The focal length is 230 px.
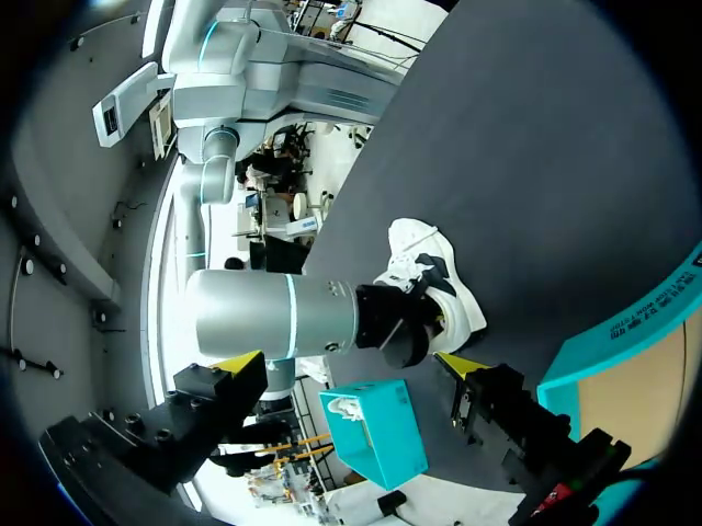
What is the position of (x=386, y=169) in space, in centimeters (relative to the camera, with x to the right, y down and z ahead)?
(9.8, -25.8, 55.8)

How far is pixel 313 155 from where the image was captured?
3.30 meters

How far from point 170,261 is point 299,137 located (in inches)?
119.20

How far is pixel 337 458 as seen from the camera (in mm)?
2489

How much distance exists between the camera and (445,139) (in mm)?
378

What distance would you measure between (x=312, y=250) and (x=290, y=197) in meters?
2.86

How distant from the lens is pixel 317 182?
3.18m

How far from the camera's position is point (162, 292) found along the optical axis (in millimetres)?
2730

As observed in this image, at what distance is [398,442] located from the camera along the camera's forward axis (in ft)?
1.49

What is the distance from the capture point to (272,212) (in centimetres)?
344.0

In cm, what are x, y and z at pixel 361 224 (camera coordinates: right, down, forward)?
(3.8, -13.6, 69.7)

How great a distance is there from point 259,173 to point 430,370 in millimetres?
3600

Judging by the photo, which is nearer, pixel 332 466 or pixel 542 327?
pixel 542 327

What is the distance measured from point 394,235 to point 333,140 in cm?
266.9

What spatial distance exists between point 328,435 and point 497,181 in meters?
2.76

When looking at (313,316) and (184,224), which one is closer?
(313,316)

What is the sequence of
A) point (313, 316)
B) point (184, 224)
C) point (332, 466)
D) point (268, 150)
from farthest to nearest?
point (268, 150)
point (332, 466)
point (184, 224)
point (313, 316)

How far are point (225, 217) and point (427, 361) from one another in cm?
414.9

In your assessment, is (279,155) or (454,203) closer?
(454,203)

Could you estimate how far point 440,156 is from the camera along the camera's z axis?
40.0cm

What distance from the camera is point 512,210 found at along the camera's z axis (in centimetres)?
28.5

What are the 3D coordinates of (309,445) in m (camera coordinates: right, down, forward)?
(-0.460, 2.089, 2.123)

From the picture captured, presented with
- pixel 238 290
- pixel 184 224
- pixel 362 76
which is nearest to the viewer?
pixel 238 290
